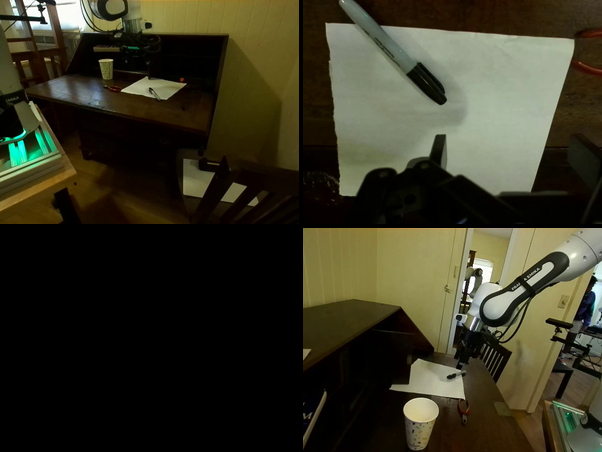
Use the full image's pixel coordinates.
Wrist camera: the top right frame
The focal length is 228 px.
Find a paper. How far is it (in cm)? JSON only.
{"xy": [492, 103], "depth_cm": 27.0}
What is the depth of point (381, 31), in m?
0.222
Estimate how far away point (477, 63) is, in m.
0.245
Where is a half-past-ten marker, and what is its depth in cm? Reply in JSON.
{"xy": [389, 46], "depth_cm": 22.7}
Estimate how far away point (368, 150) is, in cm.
31.1
